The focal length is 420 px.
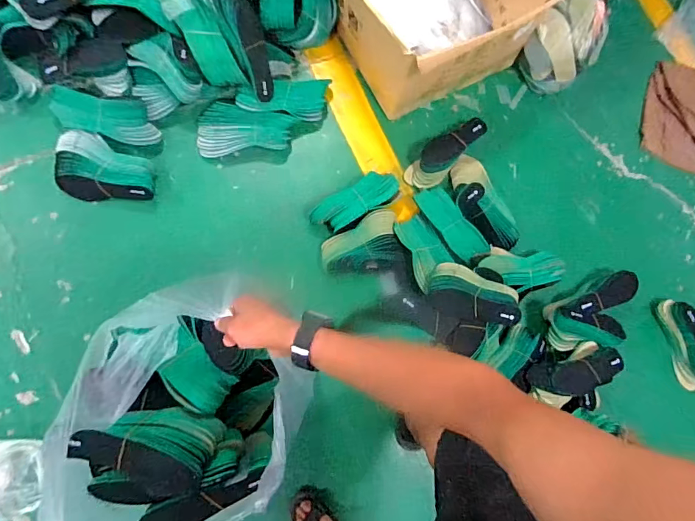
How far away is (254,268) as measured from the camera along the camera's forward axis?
133.8 cm

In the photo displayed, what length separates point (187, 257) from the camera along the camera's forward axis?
4.415 feet

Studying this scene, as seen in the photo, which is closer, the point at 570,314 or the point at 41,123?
the point at 570,314

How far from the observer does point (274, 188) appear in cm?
138.3

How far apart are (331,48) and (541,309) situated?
1159 mm

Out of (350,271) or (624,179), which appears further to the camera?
(624,179)

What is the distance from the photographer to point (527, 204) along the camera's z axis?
1629 millimetres

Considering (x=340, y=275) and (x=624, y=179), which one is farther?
(x=624, y=179)

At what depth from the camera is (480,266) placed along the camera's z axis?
133.1cm

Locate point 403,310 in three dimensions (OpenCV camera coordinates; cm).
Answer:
(17.6, 15.2, 128.2)

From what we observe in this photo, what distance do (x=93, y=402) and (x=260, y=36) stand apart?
1084 millimetres

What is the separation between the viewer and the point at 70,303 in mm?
1297

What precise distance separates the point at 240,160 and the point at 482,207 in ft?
2.625

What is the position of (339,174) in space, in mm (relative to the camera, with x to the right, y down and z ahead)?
(-24, -284, 1387)

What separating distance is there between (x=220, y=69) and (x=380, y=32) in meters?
0.513

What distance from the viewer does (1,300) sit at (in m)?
1.287

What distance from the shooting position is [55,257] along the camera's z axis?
130.9 centimetres

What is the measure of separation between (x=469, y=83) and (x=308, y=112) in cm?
57.1

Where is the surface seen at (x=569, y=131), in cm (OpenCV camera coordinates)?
(85.7, -49.8, 155.4)

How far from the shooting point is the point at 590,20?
136.6 centimetres

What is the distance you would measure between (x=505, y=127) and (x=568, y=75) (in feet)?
0.904
